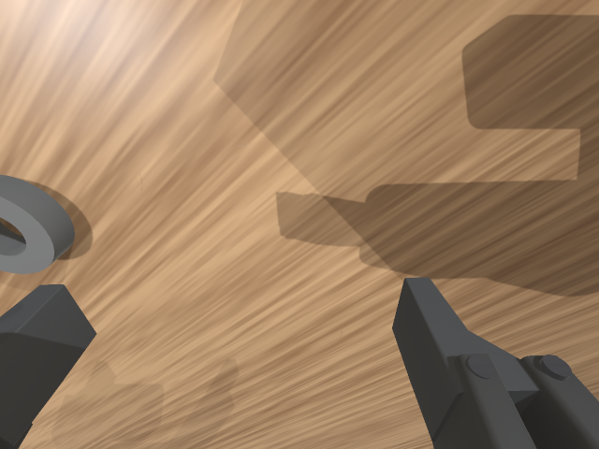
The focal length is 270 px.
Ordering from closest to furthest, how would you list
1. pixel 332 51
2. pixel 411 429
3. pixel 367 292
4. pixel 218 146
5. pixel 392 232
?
pixel 332 51, pixel 218 146, pixel 392 232, pixel 367 292, pixel 411 429

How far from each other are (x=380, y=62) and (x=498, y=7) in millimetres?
55

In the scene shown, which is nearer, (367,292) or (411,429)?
(367,292)

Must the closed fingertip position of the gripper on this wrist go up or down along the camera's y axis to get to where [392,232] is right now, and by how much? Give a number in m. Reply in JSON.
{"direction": "up", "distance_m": 0.021}

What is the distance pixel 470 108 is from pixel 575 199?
104mm

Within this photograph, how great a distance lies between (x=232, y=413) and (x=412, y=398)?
216 millimetres

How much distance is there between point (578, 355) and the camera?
275mm

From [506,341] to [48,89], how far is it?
394 millimetres

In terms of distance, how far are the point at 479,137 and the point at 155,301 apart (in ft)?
0.846

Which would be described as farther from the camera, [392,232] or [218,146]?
[392,232]

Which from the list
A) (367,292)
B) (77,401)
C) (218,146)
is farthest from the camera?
(77,401)

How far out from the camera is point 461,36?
129mm

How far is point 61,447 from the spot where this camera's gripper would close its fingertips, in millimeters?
515

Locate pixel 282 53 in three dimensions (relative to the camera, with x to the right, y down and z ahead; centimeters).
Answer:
(-0.8, -8.3, 13.2)

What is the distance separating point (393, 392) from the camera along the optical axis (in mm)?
310

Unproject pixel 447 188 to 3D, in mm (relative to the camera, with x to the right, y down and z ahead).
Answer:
(94, -23, 172)

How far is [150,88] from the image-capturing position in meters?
0.139

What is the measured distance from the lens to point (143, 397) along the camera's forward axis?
1.010ft

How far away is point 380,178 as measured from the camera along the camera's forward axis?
0.550 feet

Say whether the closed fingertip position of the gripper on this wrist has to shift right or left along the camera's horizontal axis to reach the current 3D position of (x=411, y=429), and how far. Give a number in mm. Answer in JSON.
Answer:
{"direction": "right", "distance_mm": 169}

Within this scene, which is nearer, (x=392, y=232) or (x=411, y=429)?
(x=392, y=232)

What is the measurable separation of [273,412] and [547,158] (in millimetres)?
364

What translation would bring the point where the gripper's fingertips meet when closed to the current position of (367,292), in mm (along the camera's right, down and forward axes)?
(75, 28, 134)

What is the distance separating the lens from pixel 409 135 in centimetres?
15.4

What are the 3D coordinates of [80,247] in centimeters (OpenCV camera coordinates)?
(-15.5, 1.6, 19.3)

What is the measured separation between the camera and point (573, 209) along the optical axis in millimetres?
182

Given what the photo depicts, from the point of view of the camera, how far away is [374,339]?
25.6cm
